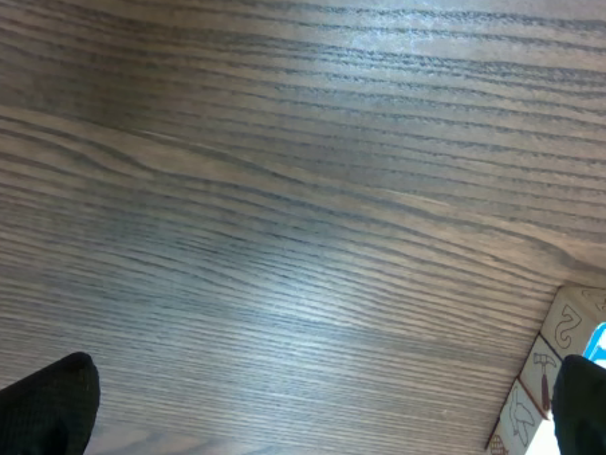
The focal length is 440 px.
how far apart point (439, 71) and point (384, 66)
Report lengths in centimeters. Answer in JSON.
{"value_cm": 2.2}

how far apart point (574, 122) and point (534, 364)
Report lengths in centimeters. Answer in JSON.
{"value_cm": 12.5}

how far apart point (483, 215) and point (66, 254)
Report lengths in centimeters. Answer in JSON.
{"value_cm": 18.5}

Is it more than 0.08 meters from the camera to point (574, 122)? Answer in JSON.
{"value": true}

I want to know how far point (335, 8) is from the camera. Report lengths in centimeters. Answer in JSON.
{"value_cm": 15.5}

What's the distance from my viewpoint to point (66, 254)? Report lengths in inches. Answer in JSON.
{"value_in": 7.6}

